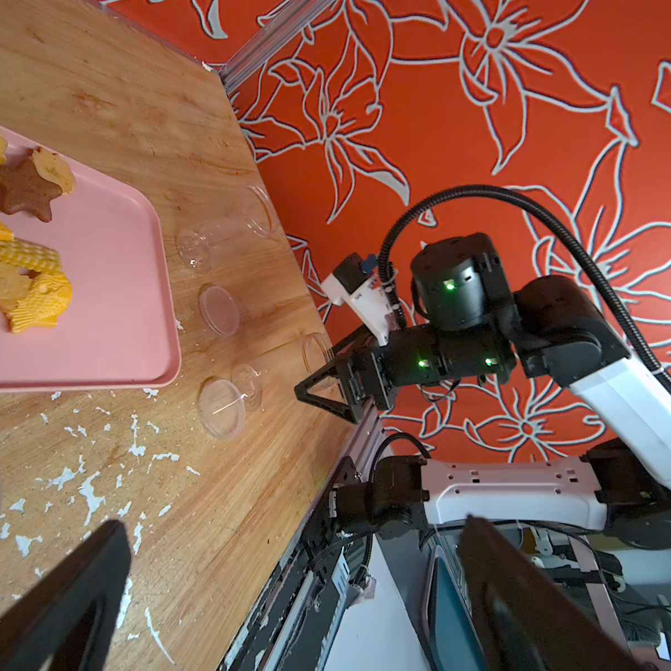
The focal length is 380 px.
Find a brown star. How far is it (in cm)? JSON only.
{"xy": [29, 194], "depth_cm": 31.9}
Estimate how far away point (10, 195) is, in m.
0.31
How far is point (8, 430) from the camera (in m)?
0.27
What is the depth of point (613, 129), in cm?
58.8
